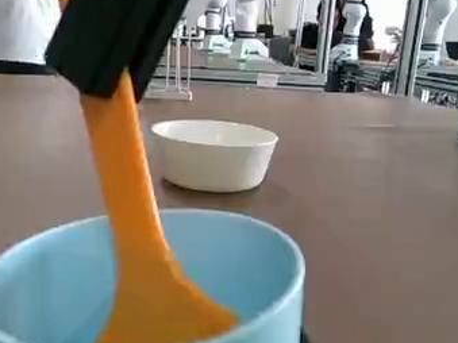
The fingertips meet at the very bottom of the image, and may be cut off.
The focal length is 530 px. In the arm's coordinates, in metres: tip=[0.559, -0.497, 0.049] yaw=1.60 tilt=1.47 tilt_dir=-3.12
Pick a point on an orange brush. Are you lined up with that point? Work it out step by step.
Orange brush: pixel (134, 222)
Going straight down, the gripper lands at: (161, 330)
Gap right in the image ≈ -0.008 m
Gap up in the image ≈ -0.018 m (as if seen from straight overhead; perspective puts the point's pixel above the landing spot)
Image right, in the arm's axes = (cos(yaw), sin(yaw)) = (cos(1.60), sin(1.60)) = (-0.029, 1.000)
Image up, in the arm's axes = (-sin(yaw), cos(yaw)) = (-1.000, -0.029)
Move = gap right * image right + gap up * image up = -0.008 * (-0.029, 1.000) + (-0.018) * (-1.000, -0.029) = (0.018, -0.007) m
Goal = tip + move = (0.559, -0.497) + (0.018, -0.007) = (0.577, -0.504) m
Distance to move = sqrt(0.018^2 + (-0.007)^2) = 0.019 m
Lined up (within 0.02 m)? 0.019 < 0.02, so yes
